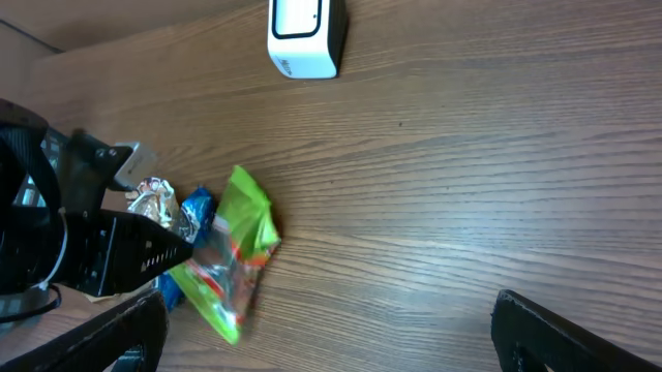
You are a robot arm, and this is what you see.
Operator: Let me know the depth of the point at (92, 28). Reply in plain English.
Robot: That's 0.726 metres.
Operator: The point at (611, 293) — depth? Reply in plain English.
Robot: Looks like 0.291 metres.
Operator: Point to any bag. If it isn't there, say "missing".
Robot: (231, 257)
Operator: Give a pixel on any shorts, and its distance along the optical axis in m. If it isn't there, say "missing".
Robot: missing
